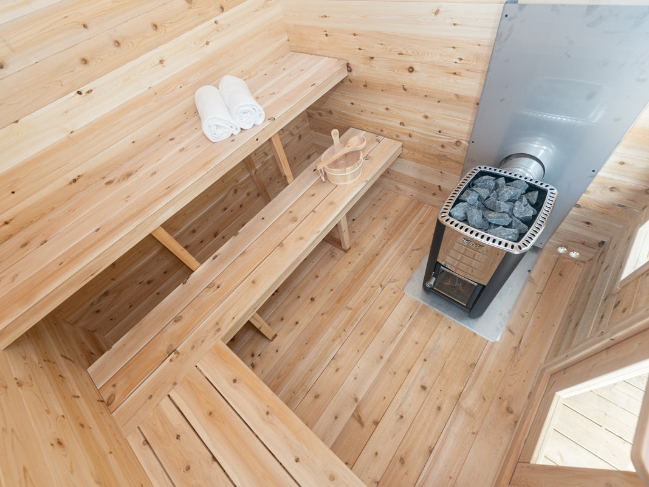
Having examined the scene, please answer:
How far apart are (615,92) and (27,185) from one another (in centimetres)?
223

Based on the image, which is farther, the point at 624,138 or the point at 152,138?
the point at 152,138

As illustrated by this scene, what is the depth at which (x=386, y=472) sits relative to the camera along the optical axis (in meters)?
1.32

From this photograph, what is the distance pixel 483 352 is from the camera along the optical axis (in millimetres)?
1548

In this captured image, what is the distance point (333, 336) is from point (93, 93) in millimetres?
1603

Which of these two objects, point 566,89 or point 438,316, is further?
point 438,316

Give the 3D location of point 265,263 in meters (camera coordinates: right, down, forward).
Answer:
(-0.29, 0.10, 1.51)

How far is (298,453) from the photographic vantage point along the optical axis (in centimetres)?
101

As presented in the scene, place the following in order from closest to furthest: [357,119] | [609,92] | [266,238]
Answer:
[609,92] → [266,238] → [357,119]

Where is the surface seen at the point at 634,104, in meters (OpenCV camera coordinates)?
(1.06, -0.48, 1.03)

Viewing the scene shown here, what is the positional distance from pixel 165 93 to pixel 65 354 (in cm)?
124

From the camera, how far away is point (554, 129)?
4.12 feet

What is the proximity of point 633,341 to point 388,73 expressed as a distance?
1.54 metres

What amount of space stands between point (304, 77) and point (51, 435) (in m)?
1.83

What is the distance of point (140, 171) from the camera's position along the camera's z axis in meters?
1.44

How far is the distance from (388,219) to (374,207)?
161 millimetres

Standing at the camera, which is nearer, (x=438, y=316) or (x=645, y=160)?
(x=645, y=160)

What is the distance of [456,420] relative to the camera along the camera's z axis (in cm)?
139

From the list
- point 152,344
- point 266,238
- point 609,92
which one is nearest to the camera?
point 609,92

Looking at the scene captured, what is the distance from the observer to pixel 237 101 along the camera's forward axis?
1467 mm

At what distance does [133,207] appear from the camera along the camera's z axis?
50.5 inches

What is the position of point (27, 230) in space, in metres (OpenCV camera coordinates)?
(-1.21, -0.05, 1.28)

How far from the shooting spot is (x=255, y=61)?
1.84 m
